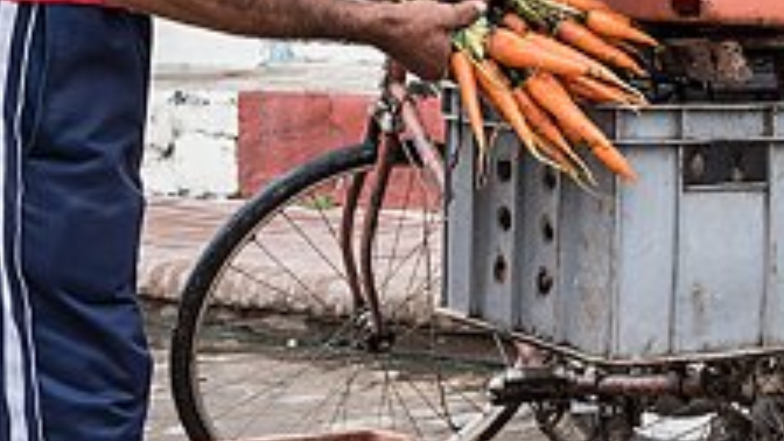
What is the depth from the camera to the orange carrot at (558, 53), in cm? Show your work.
Opposite edges: (487, 45), (617, 75)
Real size across the view ≈ 18.3 cm
Size in pixels = √((617 − 487)² + (75 − 45)²) = 133 px
Focal length ≈ 2230 px
Distance from the camera = focal length × real size / size in pixels = 2230 × 18.3 / 133 = 306.8 cm
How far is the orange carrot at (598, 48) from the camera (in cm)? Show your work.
Opposite edges: (558, 25), (640, 72)
Real size across the view ≈ 13.3 cm
Size in pixels = √((640 − 558)² + (72 − 25)²) = 95 px
Distance from the camera = focal length × real size / size in pixels = 2230 × 13.3 / 95 = 312.2 cm
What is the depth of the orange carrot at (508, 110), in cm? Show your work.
Opposite edges: (477, 60), (548, 160)
Real size across the view ≈ 16.8 cm
Size in pixels = √((548 − 477)² + (160 − 60)²) = 123 px
Distance from the camera = focal length × real size / size in pixels = 2230 × 16.8 / 123 = 304.6 cm
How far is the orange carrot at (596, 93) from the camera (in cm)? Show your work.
Opposite edges: (557, 85), (644, 99)
Real size across the view ≈ 12.1 cm
Size in pixels = √((644 − 557)² + (99 − 85)²) = 88 px
Distance from the camera = focal length × real size / size in pixels = 2230 × 12.1 / 88 = 306.6 cm
